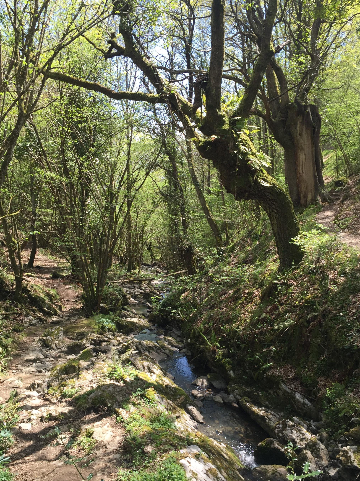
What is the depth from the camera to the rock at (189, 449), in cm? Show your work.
Opposite edges: (179, 451), (202, 451)
Real size across the line of sight ≈ 27.6 cm
Size in the image = 202 - 179 = 23 px
Focal length ≈ 310 px
Depth = focal length × real size / size in the image = 310 × 27.6 / 23 = 372.0 cm
